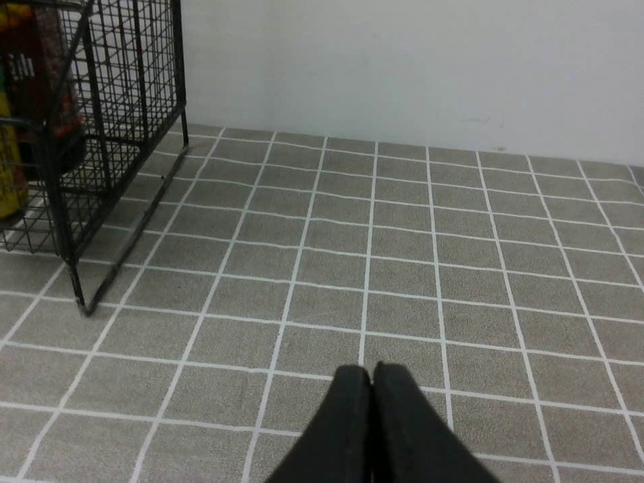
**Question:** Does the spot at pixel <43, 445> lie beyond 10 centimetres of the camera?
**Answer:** yes

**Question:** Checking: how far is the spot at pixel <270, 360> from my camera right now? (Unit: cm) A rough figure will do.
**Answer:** 33 centimetres

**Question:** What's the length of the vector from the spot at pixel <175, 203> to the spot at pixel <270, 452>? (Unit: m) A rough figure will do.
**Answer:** 0.22 metres

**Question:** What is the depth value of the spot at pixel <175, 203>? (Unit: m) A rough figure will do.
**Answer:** 0.45 metres

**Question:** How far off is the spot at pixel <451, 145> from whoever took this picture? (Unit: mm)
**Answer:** 571 millimetres

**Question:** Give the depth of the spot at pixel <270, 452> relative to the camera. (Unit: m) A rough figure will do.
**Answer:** 0.28 metres

